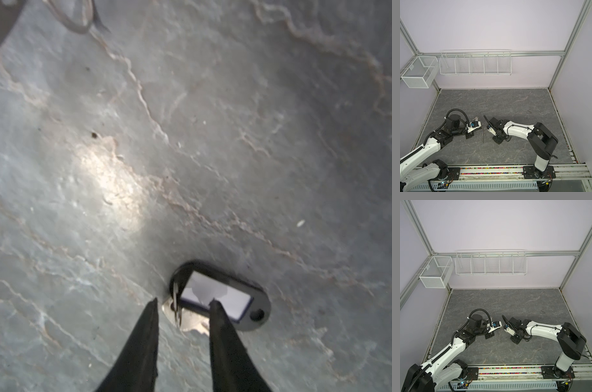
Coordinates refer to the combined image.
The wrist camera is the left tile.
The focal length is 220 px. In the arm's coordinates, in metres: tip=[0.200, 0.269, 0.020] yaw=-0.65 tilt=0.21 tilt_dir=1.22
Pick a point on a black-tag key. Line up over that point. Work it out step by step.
Black-tag key: pixel (226, 296)
Spot straight below the gripper: (181, 302)
Offset right in the picture ~ 0.021 m
Offset up in the picture ~ 0.004 m
Picture right, in the arm's axes = (cos(yaw), sin(yaw)) = (cos(-0.65), sin(-0.65)) = (0.796, -0.605)
Picture up, in the arm's axes = (-sin(yaw), cos(yaw)) = (0.605, 0.796)
Move = offset right * picture right + offset up * picture up = 0.021 * (0.796, -0.605) + 0.004 * (0.605, 0.796) = (0.019, -0.010) m
Target = tip + move = (0.200, 0.269) + (0.019, -0.010) = (0.219, 0.259) m
Length of the move = sqrt(0.019**2 + (-0.010)**2) = 0.021 m
Already lined up (within 0.02 m)? 0.021 >= 0.02, so no
